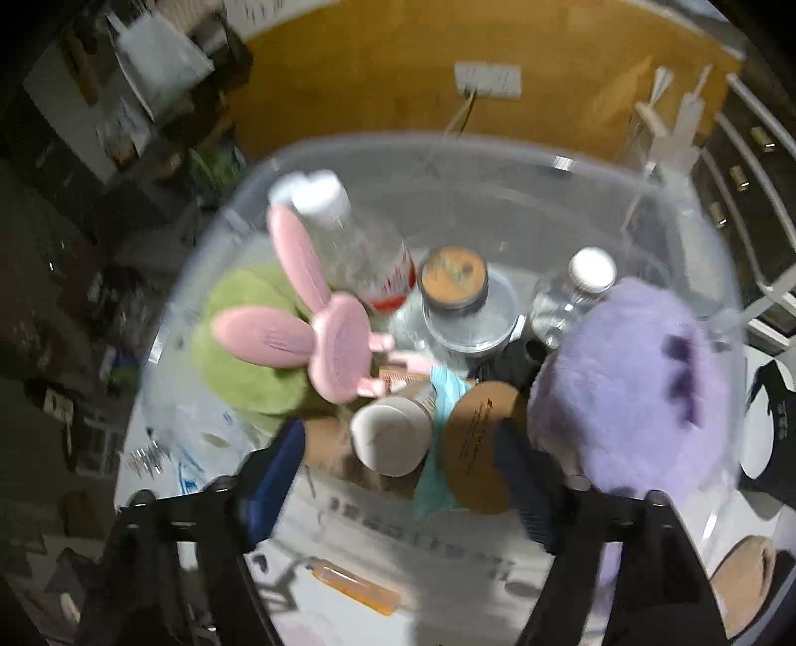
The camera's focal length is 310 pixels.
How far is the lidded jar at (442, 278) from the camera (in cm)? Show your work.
Physical size ≈ 5.7 cm
Edge pixels: (418, 277), (488, 282)
Apparent size = √((488 - 418)² + (282 - 277)²) = 70 px
Depth = focal length × physical size / apparent size = 310 × 5.7 / 70 = 25.2 cm
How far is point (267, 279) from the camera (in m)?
0.185
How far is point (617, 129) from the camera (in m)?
0.498
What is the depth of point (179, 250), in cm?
94.3
